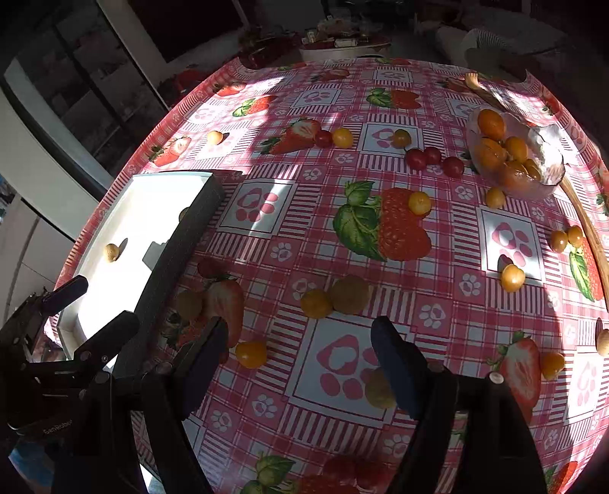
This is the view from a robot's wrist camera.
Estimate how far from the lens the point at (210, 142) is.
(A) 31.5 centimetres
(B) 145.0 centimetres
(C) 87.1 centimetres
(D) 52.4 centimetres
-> A
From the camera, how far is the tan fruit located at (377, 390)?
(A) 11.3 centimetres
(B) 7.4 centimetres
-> A
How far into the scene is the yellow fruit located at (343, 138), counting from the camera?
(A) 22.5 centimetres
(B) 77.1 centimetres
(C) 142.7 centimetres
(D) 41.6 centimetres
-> A
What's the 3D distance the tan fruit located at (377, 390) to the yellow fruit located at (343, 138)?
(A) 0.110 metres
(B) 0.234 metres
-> B
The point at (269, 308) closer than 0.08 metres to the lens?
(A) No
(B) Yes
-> A
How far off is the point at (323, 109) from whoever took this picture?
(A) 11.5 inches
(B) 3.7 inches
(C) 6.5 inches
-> A
